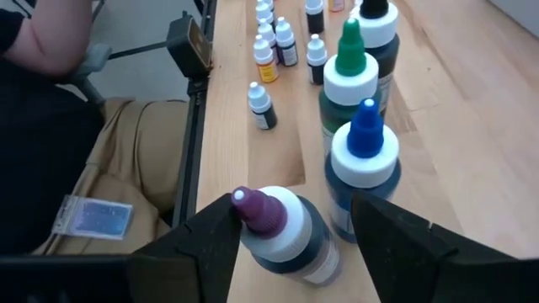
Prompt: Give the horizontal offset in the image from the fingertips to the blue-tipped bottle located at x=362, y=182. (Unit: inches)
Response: 1.2 in right.

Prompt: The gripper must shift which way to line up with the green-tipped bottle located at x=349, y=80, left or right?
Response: Right.

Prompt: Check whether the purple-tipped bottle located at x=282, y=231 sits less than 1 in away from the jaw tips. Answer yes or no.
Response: Yes.

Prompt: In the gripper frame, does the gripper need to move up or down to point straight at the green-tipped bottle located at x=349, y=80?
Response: Up.

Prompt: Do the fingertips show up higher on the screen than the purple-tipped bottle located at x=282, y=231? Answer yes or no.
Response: Yes.

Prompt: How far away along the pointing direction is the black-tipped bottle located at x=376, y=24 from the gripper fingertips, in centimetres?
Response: 7.3 cm.

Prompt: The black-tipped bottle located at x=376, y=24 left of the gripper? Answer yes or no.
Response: No.

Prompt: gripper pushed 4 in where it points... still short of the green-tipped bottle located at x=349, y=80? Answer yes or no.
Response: No.

